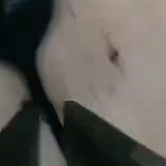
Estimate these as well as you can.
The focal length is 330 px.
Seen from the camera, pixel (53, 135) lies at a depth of 11.8 cm.
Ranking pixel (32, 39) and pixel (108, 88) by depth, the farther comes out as pixel (108, 88).
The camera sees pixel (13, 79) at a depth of 10.3 cm.
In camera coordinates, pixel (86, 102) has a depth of 11.7 cm.
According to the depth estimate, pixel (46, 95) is 11.0 cm from the camera.
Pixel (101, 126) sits 8.7 cm from the camera.
